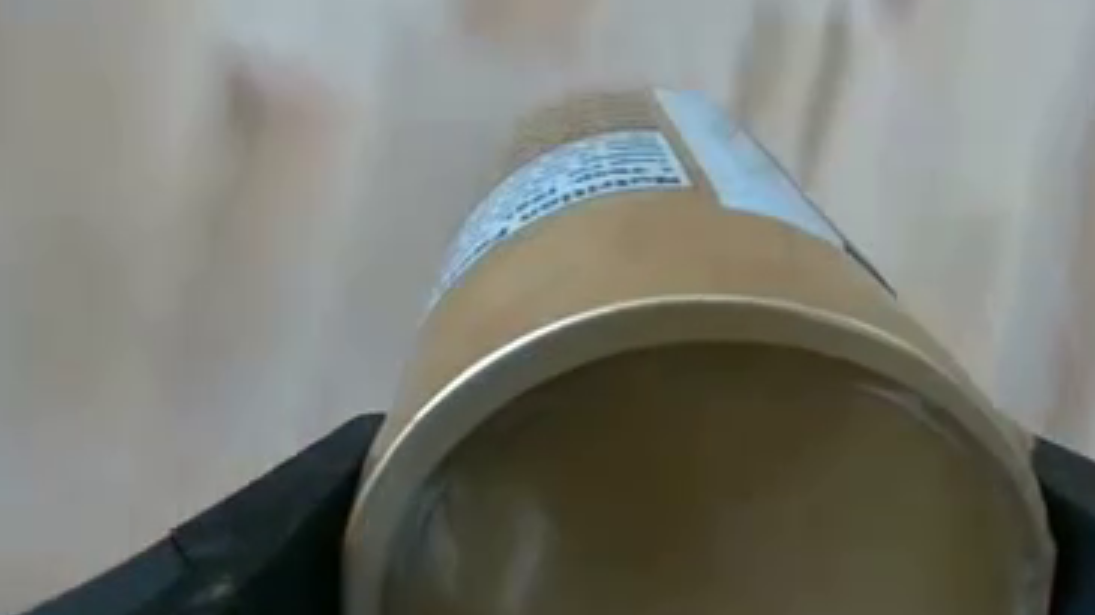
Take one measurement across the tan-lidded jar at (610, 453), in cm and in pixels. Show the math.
Physical span: about 5.2 cm
Edges: (373, 453), (1024, 453)
Apparent span = 1024 - 373 = 651 px
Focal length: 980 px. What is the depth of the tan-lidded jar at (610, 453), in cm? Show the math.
Distance from the camera = focal length * physical span / apparent span = 980 * 5.2 / 651 = 7.8 cm
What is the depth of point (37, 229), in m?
0.25
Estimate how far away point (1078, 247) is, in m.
0.27
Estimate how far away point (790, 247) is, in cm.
8.6
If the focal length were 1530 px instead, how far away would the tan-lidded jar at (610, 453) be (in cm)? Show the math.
Distance from the camera = focal length * physical span / apparent span = 1530 * 5.2 / 651 = 12.2 cm
